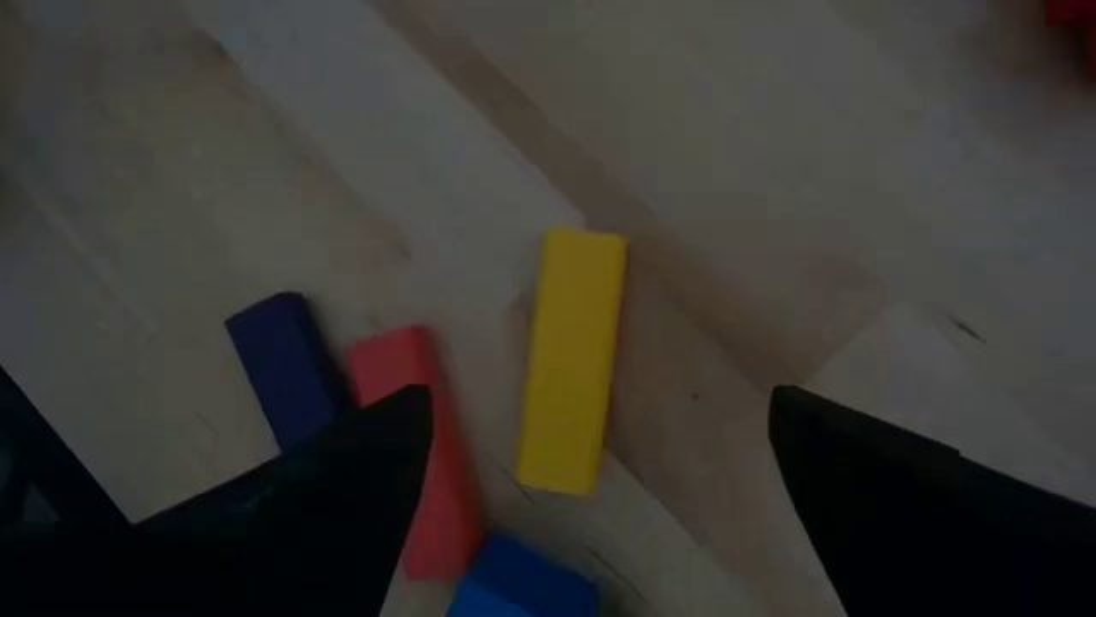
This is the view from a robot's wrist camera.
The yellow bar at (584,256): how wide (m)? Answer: roughly 0.024 m
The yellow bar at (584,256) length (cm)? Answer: Somewhere around 7.5 cm.
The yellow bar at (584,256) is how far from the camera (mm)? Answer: Roughly 160 mm from the viewpoint.
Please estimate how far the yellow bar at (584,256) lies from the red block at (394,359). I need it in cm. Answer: Straight line: 6.6 cm.
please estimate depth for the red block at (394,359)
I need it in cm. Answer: I'd say 17.2 cm.
